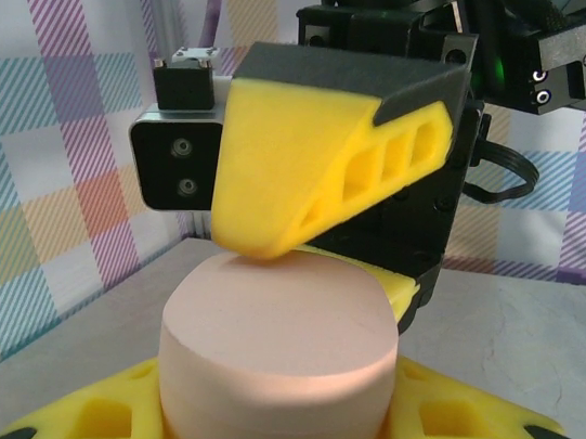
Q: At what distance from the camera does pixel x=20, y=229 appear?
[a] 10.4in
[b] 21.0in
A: b
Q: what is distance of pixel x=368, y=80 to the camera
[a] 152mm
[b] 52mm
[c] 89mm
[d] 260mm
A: c
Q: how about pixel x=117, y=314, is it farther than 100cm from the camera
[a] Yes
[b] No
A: b
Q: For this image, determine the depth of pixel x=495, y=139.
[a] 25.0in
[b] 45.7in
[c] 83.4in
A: a
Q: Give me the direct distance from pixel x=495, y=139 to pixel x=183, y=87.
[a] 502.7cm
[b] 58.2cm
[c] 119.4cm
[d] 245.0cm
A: b
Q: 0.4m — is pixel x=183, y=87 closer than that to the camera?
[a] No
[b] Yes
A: b
